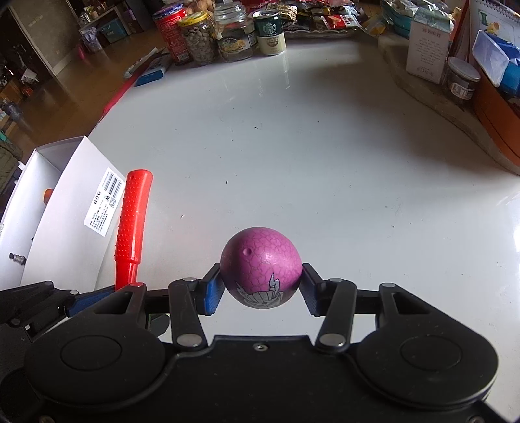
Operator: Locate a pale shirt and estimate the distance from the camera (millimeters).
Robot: I can't spot any pale shirt.
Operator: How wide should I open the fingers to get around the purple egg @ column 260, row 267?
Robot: roughly 41 mm
